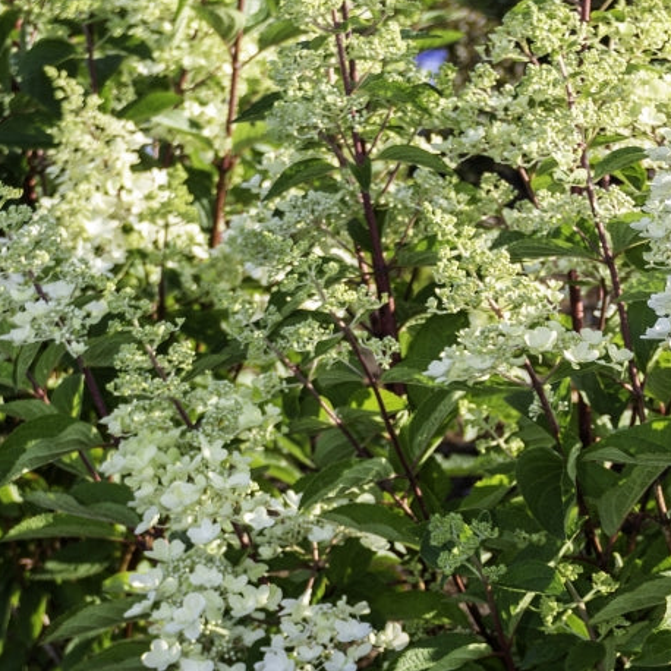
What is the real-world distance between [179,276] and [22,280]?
819 mm

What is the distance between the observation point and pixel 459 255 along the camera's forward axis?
178cm

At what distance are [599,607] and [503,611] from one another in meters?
0.13

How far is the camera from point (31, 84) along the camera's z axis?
115 inches

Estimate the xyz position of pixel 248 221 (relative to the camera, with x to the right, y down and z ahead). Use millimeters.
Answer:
(-109, -141, 2131)

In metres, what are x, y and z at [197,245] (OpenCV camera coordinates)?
(-0.22, -0.14, 2.73)

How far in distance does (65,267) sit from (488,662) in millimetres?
710

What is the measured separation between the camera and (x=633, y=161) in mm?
1856

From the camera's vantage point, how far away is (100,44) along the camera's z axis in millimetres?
3007

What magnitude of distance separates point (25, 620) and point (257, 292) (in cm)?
91

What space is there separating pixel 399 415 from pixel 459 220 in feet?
0.90

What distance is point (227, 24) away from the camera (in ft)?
9.32

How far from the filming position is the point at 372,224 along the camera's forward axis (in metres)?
2.10

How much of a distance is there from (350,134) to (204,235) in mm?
924

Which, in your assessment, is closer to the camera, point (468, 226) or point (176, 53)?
point (468, 226)

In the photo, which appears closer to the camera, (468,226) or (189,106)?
(468,226)

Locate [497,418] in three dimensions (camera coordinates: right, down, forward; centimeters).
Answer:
(20, 10, 210)

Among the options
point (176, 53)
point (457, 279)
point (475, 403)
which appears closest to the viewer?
point (457, 279)

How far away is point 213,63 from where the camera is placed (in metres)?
3.03

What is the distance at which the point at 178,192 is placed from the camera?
268cm

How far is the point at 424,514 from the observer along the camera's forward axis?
78.4 inches

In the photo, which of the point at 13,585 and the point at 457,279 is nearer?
the point at 457,279

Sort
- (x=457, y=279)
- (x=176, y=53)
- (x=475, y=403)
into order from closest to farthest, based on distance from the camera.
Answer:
(x=457, y=279) < (x=475, y=403) < (x=176, y=53)
